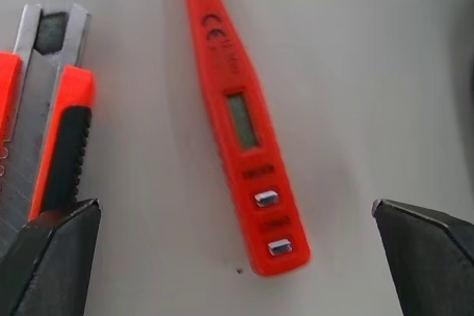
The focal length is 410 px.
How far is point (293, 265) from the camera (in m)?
0.116
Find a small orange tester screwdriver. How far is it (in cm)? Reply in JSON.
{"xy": [277, 245], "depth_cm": 11.6}
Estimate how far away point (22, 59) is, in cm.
11.9
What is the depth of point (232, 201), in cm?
12.6
